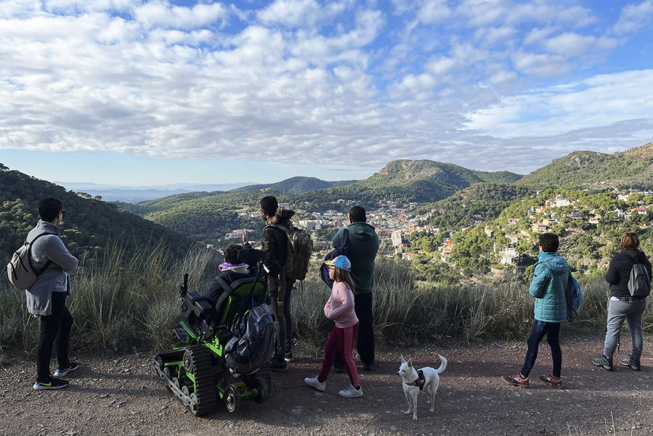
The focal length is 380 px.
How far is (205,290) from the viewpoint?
222 inches

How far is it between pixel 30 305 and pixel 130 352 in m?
1.24

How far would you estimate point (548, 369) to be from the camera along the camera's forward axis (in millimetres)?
4414

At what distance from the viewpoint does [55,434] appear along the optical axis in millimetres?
2824

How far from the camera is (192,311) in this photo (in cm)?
332

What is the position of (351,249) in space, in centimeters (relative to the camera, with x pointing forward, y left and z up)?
(404, -26, -33)

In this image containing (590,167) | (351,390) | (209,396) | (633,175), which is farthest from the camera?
(590,167)

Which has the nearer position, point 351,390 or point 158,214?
point 351,390

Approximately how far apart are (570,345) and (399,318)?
243 cm

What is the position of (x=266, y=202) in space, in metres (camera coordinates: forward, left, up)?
(3.96, 0.62, 0.16)

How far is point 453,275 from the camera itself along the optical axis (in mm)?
13953

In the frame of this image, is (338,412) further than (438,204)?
No

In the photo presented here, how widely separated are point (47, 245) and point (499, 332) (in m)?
5.58

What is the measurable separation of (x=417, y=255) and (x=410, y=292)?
20.1m

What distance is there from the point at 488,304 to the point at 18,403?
573 centimetres

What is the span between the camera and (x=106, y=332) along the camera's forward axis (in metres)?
4.39

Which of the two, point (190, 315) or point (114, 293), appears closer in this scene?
point (190, 315)

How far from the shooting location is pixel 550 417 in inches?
131

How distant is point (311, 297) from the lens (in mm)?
5387

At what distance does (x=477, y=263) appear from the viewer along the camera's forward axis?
26.1 meters

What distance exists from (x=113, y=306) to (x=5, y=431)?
207 centimetres

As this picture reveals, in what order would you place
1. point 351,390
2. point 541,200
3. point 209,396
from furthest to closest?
point 541,200
point 351,390
point 209,396

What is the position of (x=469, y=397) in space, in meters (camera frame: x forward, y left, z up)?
(3.69, -1.38, -1.73)
